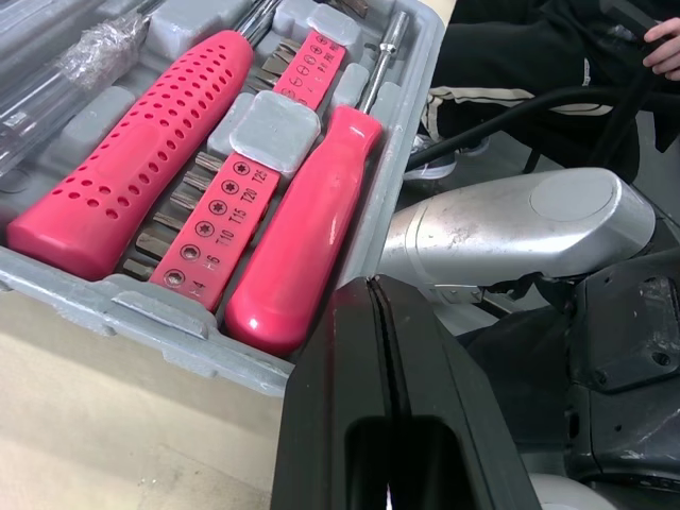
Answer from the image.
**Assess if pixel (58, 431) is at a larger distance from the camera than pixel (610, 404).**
No.

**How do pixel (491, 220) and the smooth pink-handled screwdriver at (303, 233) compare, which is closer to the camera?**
smooth pink-handled screwdriver at (303, 233)

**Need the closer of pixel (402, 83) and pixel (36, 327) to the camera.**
pixel (36, 327)

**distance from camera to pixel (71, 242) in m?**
0.091

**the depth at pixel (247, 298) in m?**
0.096

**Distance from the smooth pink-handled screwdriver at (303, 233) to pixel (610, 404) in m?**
0.170

